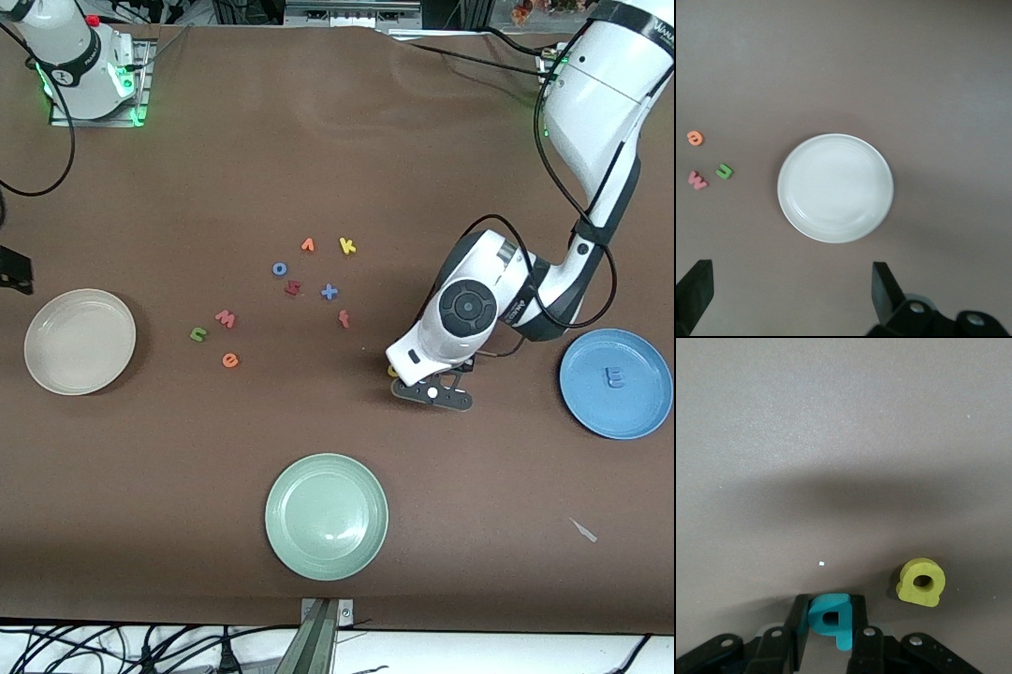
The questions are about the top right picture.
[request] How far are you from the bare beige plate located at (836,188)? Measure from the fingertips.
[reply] It's 33.0 cm.
